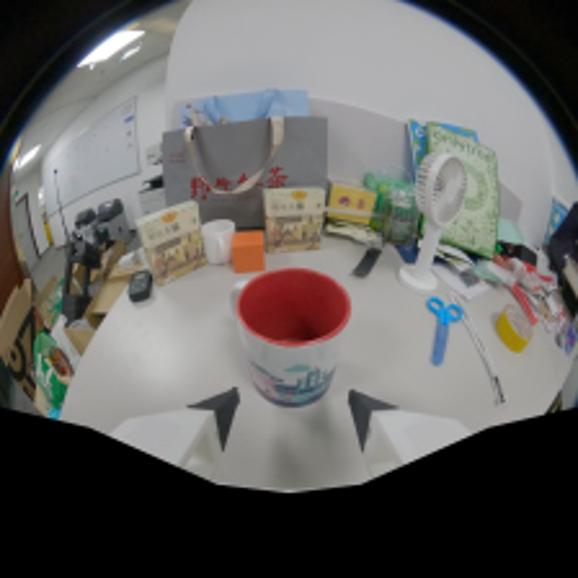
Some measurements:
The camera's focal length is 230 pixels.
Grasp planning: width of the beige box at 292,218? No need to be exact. I'd say 10 cm.
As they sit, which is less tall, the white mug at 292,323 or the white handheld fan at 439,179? It's the white mug.
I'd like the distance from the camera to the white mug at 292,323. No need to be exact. The depth is 22 cm.
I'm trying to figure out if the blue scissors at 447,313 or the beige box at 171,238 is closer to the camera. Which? The blue scissors is nearer the lens.
